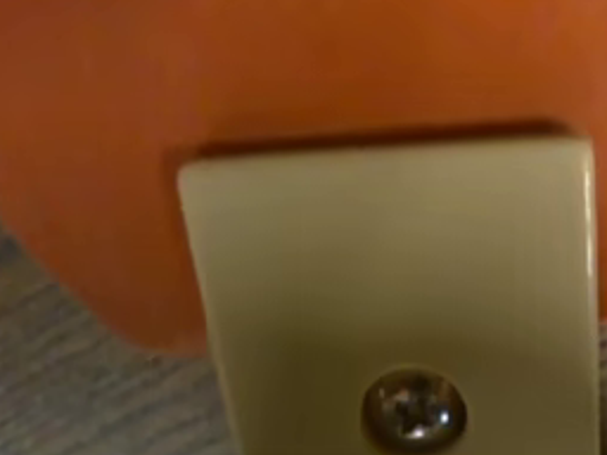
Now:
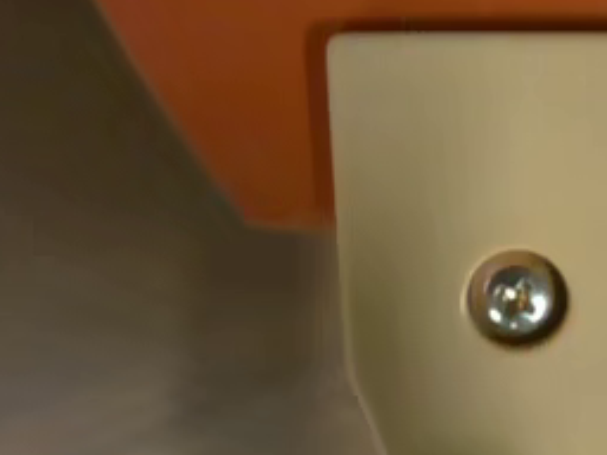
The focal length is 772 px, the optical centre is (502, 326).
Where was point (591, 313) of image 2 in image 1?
moved
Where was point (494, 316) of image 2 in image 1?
moved
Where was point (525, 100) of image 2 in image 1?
moved
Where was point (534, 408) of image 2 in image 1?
moved
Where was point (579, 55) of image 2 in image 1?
moved
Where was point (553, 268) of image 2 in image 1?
moved
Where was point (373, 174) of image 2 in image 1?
moved
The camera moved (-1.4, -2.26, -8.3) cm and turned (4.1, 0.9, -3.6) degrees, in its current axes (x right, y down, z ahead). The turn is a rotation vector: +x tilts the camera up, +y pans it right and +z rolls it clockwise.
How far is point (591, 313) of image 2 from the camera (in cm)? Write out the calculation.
Same point in image 1: it moved, so can't triangulate
Depth ≈ 7.4 cm
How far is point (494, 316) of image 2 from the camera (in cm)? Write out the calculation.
Same point in image 1: it moved, so can't triangulate
Depth ≈ 7.5 cm
